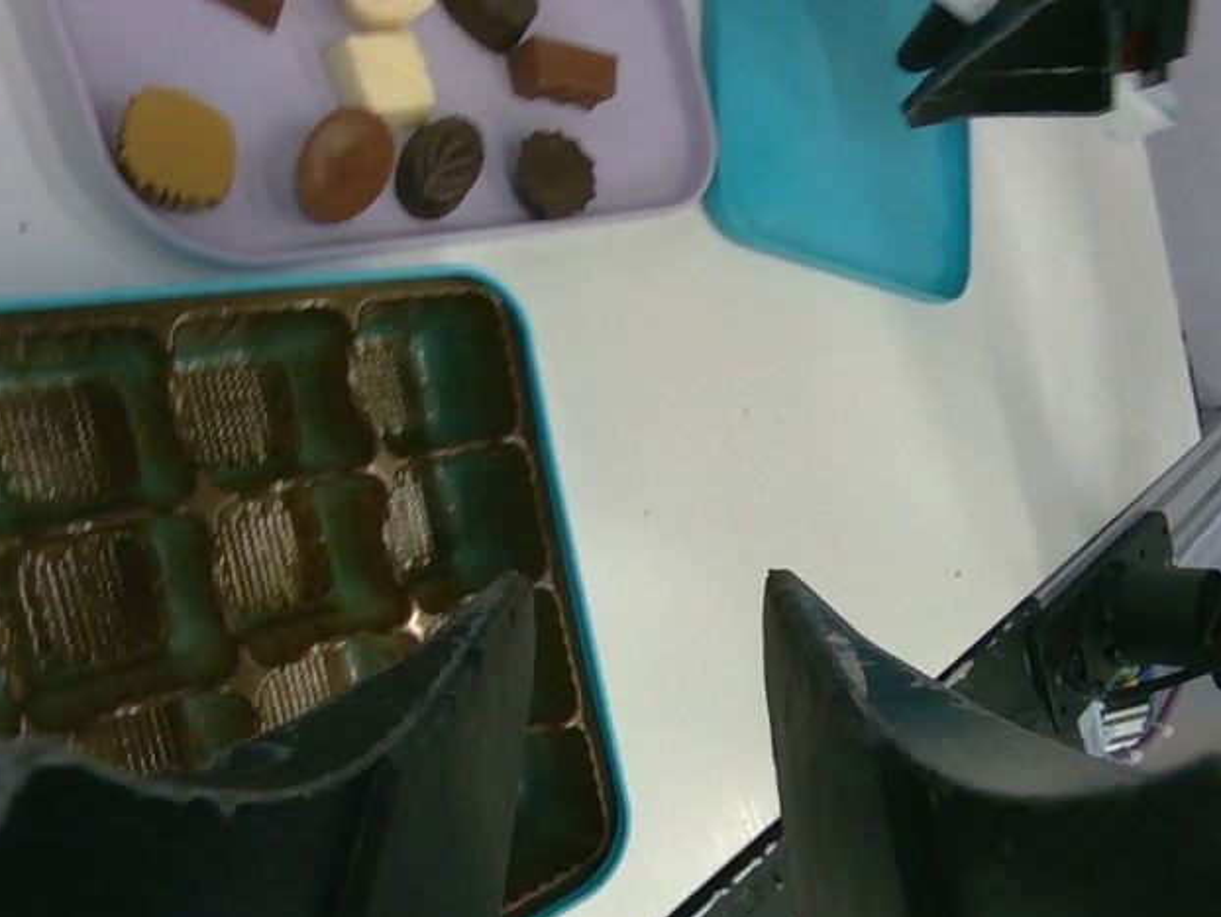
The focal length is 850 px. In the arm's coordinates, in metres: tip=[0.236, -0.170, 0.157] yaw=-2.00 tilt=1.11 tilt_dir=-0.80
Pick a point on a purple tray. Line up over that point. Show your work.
Purple tray: pixel (183, 44)
Spot straight below the gripper: (425, 576)
Gap right in the image ≈ -0.062 m
Gap up in the image ≈ 0.148 m
Image right, in the arm's axes = (cos(yaw), sin(yaw)) = (cos(-2.00), sin(-2.00)) = (-0.416, -0.909)
Image up, in the arm's axes = (-sin(yaw), cos(yaw)) = (0.909, -0.416)
Move = gap right × image right + gap up × image up = -0.062 × (-0.416, -0.909) + 0.148 × (0.909, -0.416) = (0.160, -0.005) m
Target = tip + move = (0.236, -0.170) + (0.160, -0.005) = (0.396, -0.175) m
Distance to move = √(0.160² + (-0.005)²) = 0.160 m
Lined up before moving (within 0.02 m)? 0.160 ≥ 0.02, so no
